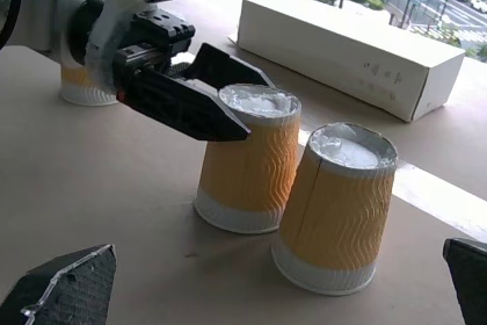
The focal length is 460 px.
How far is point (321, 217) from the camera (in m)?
0.258
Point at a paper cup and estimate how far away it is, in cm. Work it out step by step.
Position in the image: (327, 240)
Edge pixels: (312, 291), (366, 129)
Size in pixels = sqrt((366 - 312)**2 + (291 - 129)**2) = 171 px
Actual size ~ 10.1 cm
Distance = focal length * actual size / size in pixels = 460 * 10.1 / 171 = 27.2 cm
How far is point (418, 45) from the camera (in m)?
0.489
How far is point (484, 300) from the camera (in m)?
0.085
